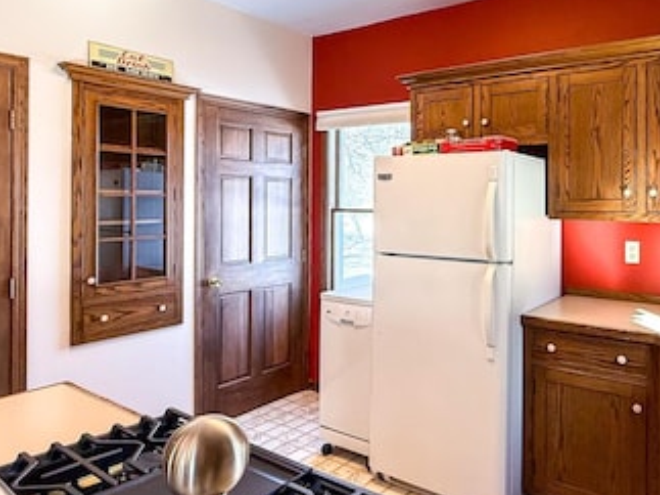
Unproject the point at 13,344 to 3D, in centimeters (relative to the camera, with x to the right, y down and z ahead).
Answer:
(-139, 42, 287)

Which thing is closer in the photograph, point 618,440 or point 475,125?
point 618,440

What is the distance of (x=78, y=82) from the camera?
2950mm

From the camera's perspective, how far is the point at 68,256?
9.87 ft

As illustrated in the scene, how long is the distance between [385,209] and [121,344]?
1.61 meters

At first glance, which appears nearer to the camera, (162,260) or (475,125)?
(475,125)

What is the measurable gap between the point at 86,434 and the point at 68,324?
1817 millimetres

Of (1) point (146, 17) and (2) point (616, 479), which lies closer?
(2) point (616, 479)

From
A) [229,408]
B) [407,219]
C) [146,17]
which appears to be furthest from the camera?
[229,408]

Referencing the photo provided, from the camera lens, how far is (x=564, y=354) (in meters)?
2.32

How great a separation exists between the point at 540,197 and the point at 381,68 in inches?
65.0

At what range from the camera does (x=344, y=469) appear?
3.10 meters

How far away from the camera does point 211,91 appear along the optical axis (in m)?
3.52

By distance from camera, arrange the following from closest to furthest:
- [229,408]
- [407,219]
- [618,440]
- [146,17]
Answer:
1. [618,440]
2. [407,219]
3. [146,17]
4. [229,408]

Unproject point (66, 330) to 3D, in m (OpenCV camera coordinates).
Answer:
(-1.24, 0.38, 3.03)

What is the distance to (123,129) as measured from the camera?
316cm

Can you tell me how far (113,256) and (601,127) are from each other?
2607 mm

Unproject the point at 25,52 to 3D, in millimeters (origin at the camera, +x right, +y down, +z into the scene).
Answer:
(-1377, -935, 2799)

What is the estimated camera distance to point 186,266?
3.50 meters

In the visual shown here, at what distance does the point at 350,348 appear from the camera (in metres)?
3.20

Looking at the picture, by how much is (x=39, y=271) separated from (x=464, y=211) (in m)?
2.04

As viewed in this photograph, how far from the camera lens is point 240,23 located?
11.9 ft

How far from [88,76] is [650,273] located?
3021mm
